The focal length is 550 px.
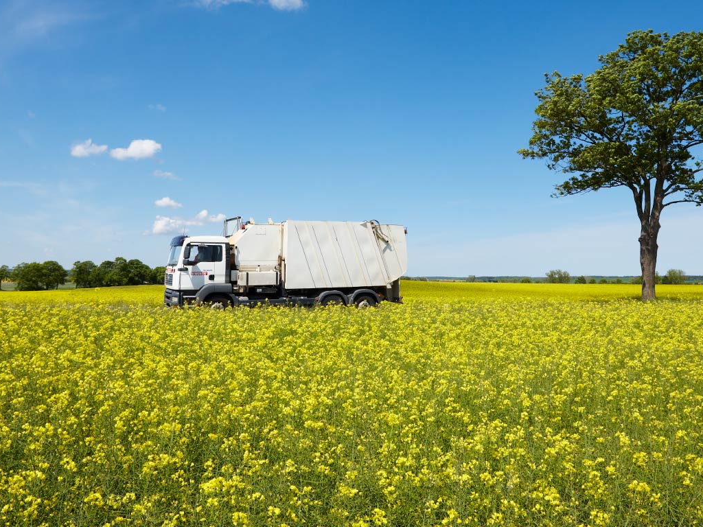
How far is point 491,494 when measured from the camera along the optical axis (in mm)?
4786

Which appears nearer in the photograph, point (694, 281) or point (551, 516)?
point (551, 516)

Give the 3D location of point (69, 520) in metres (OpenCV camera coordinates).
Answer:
(-2.25, 2.06, 4.48)

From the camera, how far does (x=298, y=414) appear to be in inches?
267

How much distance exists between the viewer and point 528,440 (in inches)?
241

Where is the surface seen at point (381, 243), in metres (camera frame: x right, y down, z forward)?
(1.31, -0.82, 23.36)

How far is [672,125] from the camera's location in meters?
25.4

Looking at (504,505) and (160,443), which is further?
(160,443)

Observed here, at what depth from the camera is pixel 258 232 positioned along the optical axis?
68.6ft

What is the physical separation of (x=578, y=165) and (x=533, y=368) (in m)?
21.3

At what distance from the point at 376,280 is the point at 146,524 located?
61.5 ft

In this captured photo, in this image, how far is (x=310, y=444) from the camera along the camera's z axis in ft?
18.1

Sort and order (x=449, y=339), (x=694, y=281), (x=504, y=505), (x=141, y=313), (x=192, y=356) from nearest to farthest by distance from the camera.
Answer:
(x=504, y=505), (x=192, y=356), (x=449, y=339), (x=141, y=313), (x=694, y=281)

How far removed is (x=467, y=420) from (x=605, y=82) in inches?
987

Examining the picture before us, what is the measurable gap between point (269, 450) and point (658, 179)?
27.7m

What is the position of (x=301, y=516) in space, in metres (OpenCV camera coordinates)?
(-0.40, 2.06, 4.45)

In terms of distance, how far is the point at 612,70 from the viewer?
1044 inches

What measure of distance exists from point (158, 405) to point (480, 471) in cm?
408

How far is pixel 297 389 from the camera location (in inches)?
289

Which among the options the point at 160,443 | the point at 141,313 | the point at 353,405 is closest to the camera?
the point at 160,443

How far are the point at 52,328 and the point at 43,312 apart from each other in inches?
139

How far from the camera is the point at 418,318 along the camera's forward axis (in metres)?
15.6

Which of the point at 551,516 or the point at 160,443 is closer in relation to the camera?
the point at 551,516
